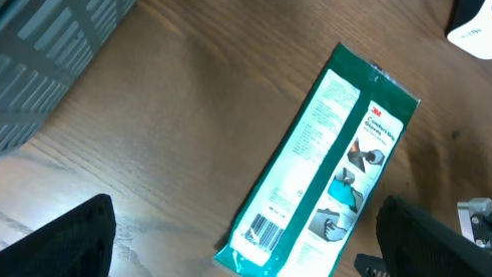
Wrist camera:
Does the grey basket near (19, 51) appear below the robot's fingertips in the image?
no

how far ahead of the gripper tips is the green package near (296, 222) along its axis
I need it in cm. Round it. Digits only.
20

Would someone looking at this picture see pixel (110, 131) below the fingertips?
no

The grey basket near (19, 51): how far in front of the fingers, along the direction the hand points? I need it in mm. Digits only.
69

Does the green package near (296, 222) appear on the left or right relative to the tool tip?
right

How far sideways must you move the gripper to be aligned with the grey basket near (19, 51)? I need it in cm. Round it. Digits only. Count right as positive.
-10

